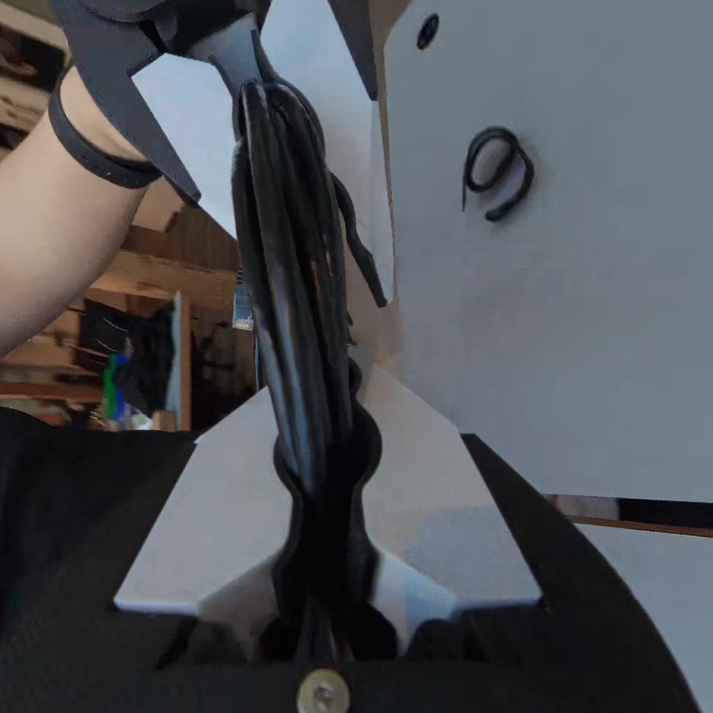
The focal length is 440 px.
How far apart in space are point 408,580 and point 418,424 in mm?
40

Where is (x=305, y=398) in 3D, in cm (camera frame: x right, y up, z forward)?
(-1.0, -0.9, 8.3)

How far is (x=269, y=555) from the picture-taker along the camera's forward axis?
0.218ft

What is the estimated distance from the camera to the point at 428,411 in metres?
0.105

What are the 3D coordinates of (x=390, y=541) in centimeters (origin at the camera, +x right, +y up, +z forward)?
(0.5, -3.1, 7.0)

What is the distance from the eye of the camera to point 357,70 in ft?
0.484

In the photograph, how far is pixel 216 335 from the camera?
357.2 cm

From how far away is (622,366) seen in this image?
322 millimetres

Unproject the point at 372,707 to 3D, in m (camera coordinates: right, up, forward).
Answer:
(0.002, -0.040, 0.046)

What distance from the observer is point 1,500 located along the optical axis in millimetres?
331

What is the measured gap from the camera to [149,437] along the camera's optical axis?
17.36 inches

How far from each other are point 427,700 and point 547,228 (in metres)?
0.399

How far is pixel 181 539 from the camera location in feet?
0.227

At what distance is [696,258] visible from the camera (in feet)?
0.979

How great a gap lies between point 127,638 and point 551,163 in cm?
43.6
